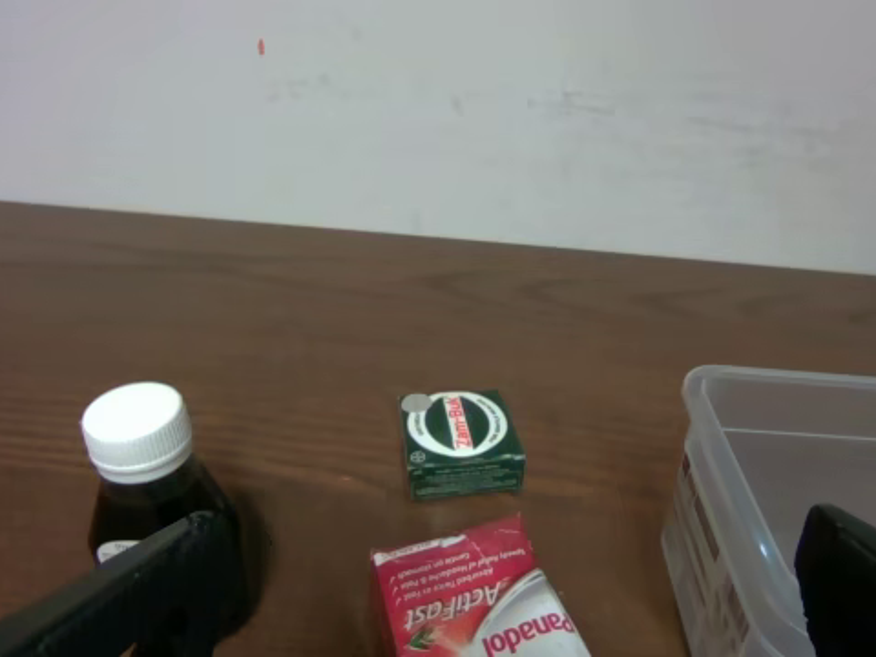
If you extend the line from the red Panadol packet near <468, 601> through the bottle near <159, 486> beyond the bottle near <159, 486>, does it keep heading right or left horizontally? left
Scanning the picture left to right like English text, which would you reach first, the red Panadol packet near <468, 601> or the white cap near <135, 422>? the white cap
Suppose a sheet of paper hides the photo's left half. Would most of the white cap near <135, 422> be hidden? yes
Suppose someone pokes the bottle near <159, 486> so it slides right in the picture; does it go toward the centre or away from the centre of the frame? toward the centre
